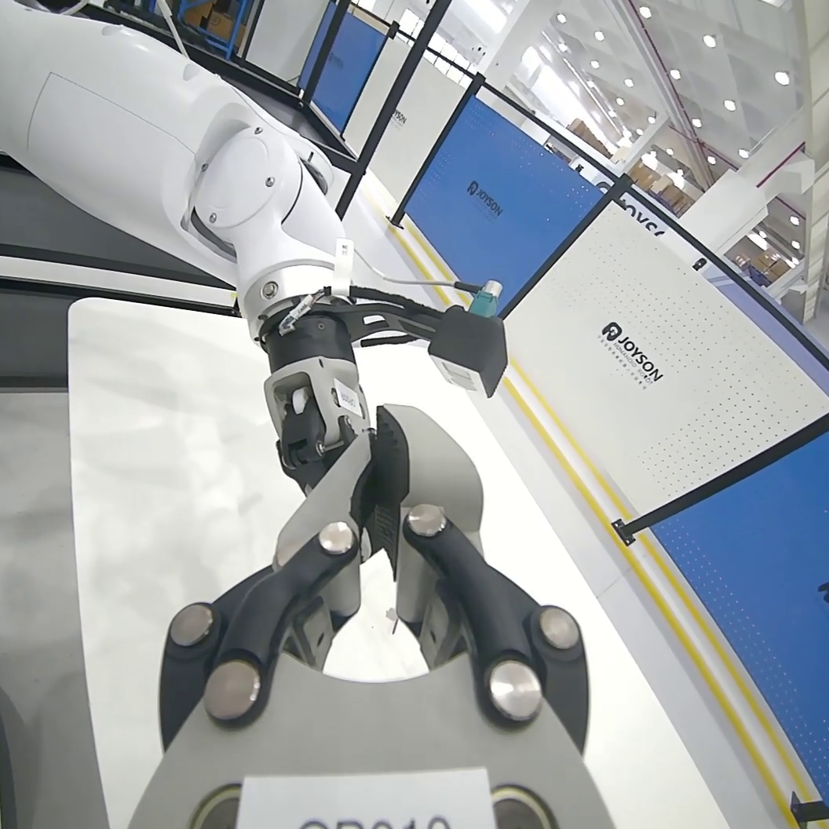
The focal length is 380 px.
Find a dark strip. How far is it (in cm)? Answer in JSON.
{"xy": [473, 87], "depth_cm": 197.6}
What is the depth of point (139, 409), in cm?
35.0
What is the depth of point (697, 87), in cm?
472.5
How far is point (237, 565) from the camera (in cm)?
31.6
